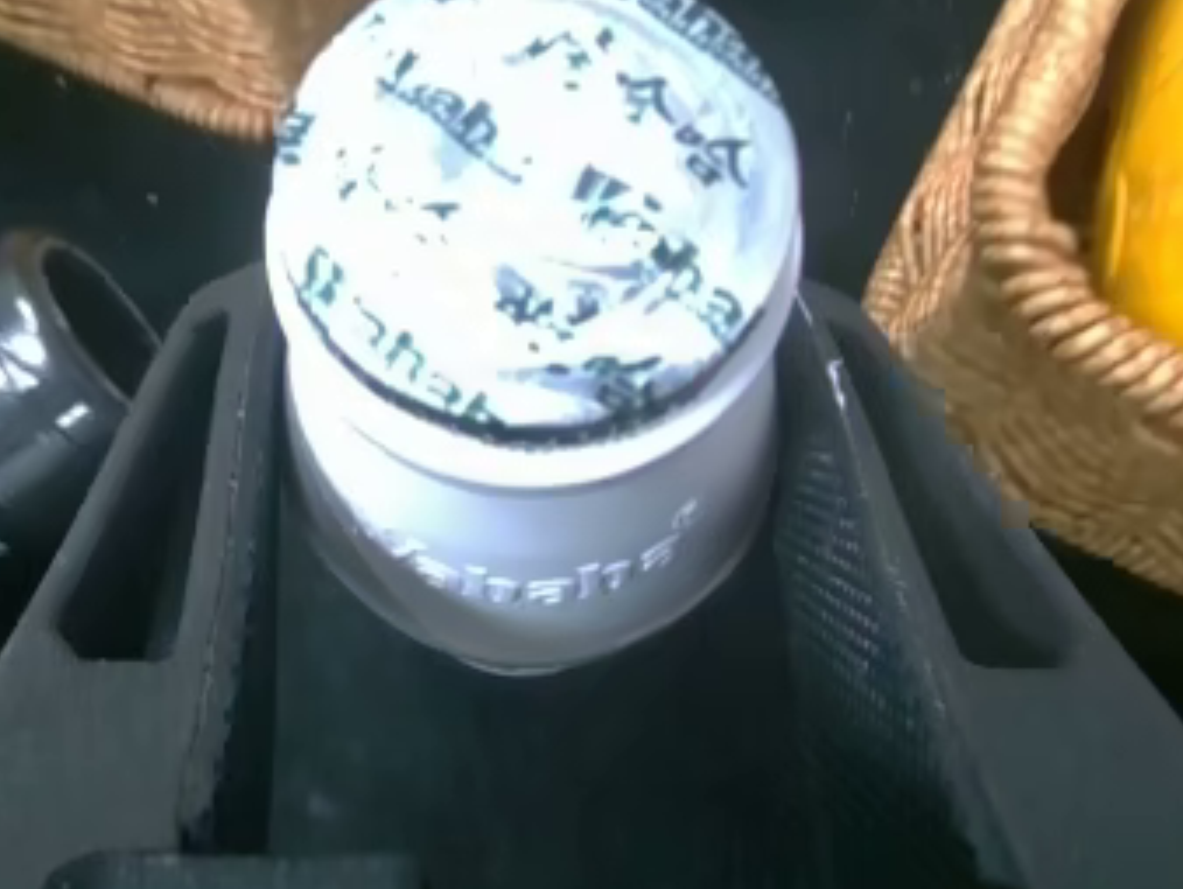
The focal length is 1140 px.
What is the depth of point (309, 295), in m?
0.084
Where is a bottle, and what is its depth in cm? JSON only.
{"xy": [530, 243], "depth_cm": 8.3}
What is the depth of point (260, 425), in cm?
9.8
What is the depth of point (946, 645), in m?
0.078
